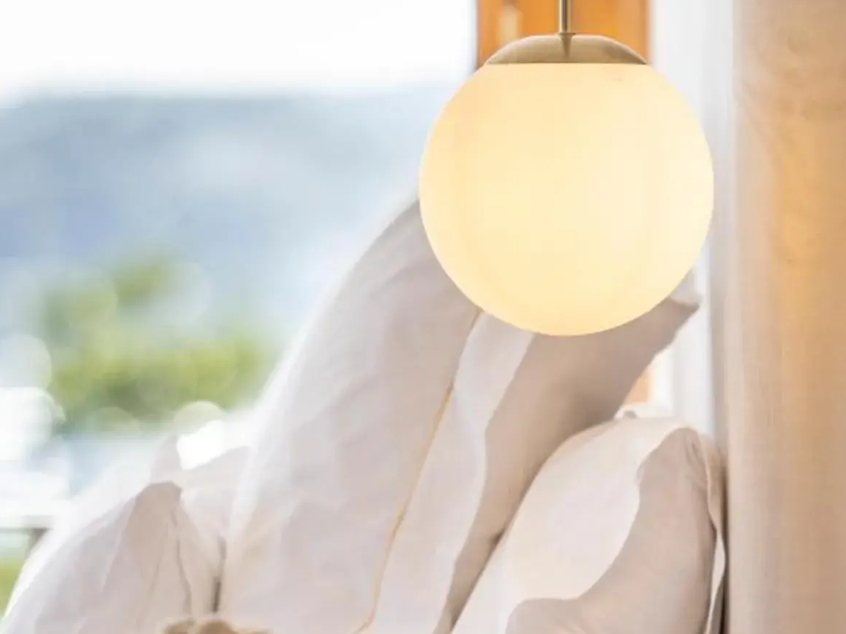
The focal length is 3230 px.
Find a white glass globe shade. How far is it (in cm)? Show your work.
Position in the image: (566, 189)
Edge pixels: (423, 213), (712, 165)
Apparent size = √((712 - 423)² + (213 - 165)²) = 293 px
Physical size ≈ 20.5 cm
Depth = focal length · physical size / apparent size = 3230 · 20.5 / 293 = 226.0 cm
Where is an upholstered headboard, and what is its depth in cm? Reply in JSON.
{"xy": [786, 176], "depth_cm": 229.8}
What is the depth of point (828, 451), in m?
2.274
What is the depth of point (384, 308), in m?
2.626
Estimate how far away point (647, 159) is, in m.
2.246
